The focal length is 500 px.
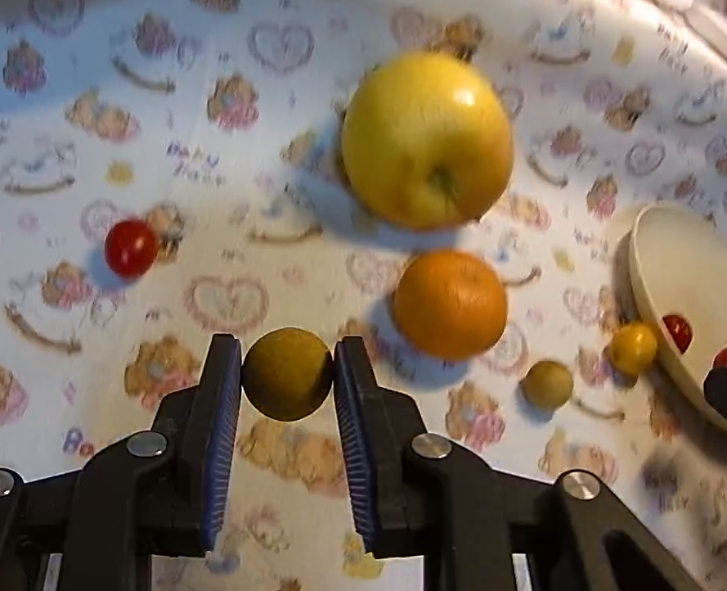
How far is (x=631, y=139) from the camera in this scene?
30.3cm

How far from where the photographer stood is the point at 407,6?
0.748 ft

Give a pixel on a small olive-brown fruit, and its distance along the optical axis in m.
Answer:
(289, 373), 0.115 m

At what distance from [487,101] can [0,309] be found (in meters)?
0.24

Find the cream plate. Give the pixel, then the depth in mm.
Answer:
(693, 263), 340 mm

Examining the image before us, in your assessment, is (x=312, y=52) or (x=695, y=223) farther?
(x=695, y=223)

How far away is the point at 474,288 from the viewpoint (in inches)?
8.16

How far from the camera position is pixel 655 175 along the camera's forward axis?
328 mm

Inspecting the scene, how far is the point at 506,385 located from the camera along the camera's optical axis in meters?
0.23

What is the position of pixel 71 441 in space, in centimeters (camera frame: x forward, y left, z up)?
(15.5, 10.3, -5.7)

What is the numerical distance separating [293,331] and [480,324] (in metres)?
0.10

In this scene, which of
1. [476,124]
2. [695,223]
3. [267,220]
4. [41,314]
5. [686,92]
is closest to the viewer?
[41,314]

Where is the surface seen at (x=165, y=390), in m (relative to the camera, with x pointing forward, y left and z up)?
(0.180, 0.074, -0.038)

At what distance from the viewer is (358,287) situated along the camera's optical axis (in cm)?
24.0

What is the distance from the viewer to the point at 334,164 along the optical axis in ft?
0.93

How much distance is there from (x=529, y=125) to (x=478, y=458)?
0.27 metres

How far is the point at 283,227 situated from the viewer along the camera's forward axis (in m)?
0.25

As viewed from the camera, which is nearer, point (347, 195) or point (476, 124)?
point (476, 124)

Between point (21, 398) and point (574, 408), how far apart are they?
0.25 metres
